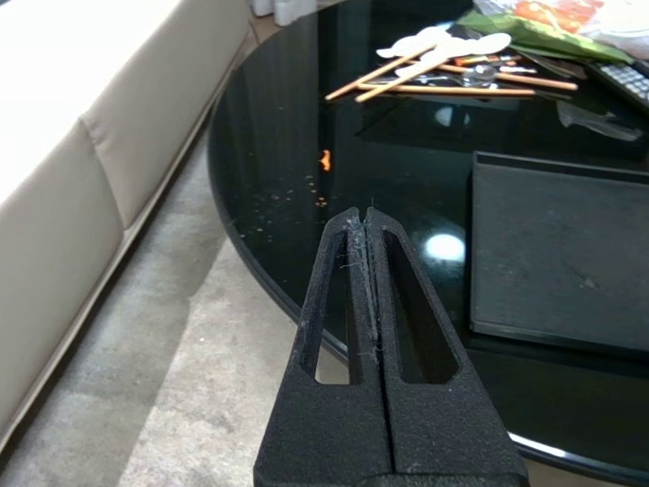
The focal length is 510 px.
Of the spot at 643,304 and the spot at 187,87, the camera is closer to the spot at 643,304.
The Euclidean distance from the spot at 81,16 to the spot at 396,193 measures 766 millimeters.
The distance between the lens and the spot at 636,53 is 779 millimeters.
